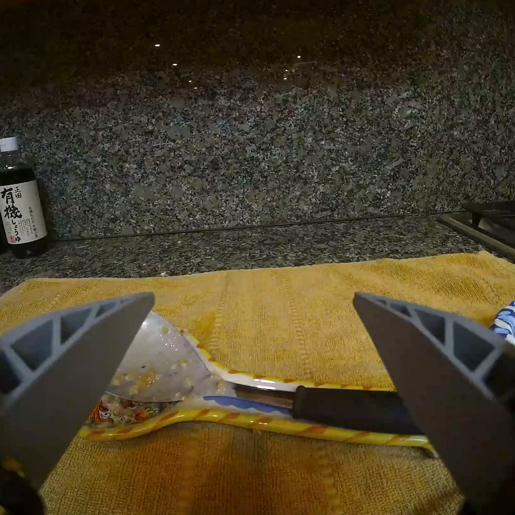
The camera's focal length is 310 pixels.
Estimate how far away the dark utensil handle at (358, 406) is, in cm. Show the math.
True size ≈ 2.0 cm
Edge pixels: (357, 430), (360, 389)
Size in the image = √((360 - 357)² + (430 - 389)²) = 41 px
Distance from the camera = focal length · true size / size in the image = 310 · 2.0 / 41 = 15.1 cm
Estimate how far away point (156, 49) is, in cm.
50.0
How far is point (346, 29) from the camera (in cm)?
50.7
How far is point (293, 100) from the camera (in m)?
0.534
